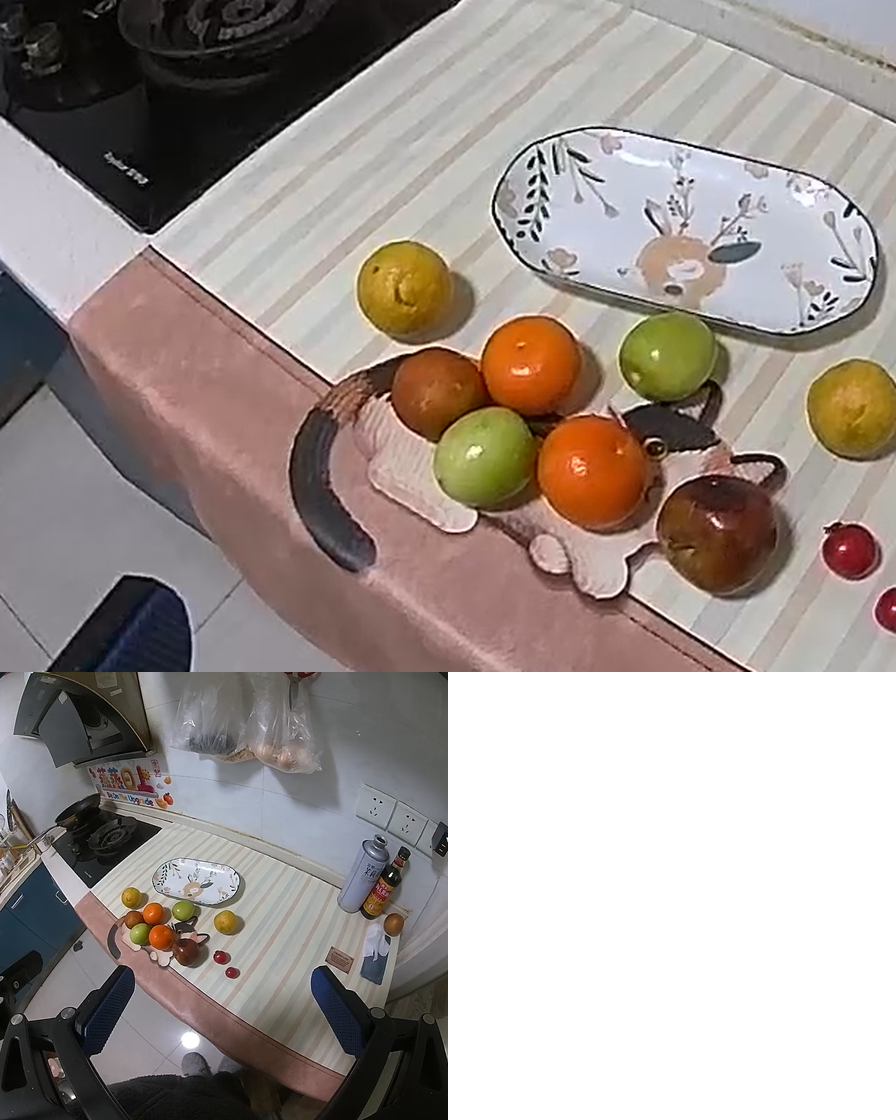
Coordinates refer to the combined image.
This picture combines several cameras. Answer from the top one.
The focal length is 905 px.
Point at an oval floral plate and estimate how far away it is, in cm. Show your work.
Position in the image: (683, 232)
Endpoints: (496, 185), (882, 281)
Size in the image = sqrt((882 - 496)^2 + (281 - 185)^2) = 398 px
True size: about 28.5 cm
Distance = focal length * true size / size in the image = 905 * 28.5 / 398 = 64.8 cm
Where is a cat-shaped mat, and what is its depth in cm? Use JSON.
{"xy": [404, 467], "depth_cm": 54.7}
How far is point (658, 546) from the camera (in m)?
0.51
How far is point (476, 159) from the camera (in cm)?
71.0
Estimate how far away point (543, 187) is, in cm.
67.6
